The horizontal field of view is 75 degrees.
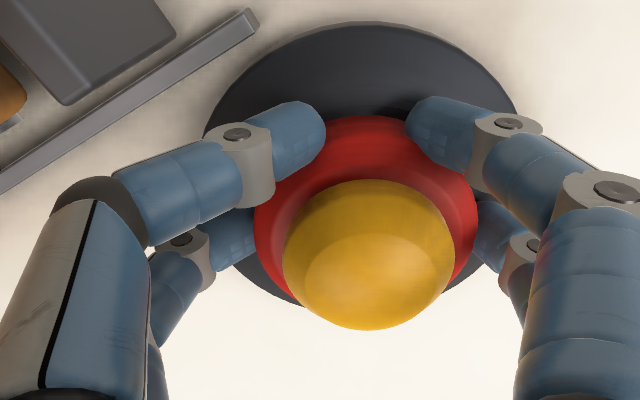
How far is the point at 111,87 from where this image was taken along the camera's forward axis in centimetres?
14.8

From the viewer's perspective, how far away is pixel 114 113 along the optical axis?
0.459ft

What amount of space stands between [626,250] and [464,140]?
0.052 metres

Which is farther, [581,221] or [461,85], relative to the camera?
[461,85]

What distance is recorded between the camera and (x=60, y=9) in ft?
0.288

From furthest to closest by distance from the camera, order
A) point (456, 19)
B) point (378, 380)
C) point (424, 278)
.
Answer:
point (378, 380), point (456, 19), point (424, 278)

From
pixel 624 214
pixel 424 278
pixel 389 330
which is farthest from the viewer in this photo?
pixel 389 330

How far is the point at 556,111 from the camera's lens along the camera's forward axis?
0.491ft

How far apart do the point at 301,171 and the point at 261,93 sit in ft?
0.101

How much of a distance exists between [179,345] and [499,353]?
0.171 meters

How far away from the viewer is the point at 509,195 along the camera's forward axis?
92mm

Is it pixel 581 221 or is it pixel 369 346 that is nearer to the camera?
pixel 581 221

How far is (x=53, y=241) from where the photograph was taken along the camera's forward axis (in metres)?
0.065

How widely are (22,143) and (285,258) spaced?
0.386 ft

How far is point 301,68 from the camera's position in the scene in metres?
0.127

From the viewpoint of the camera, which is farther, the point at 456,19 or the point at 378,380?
the point at 378,380

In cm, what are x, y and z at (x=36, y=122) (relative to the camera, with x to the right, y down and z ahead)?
(-10.6, -2.9, 15.5)

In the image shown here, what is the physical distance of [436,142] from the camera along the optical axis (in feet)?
0.369

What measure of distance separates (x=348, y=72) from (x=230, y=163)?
0.174ft

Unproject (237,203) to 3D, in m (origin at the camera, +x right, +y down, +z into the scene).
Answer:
(-0.020, 0.001, 0.099)

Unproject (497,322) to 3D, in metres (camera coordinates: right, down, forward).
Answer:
(0.089, 0.062, 0.208)

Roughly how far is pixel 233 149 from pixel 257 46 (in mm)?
61

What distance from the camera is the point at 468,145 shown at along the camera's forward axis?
0.348 ft
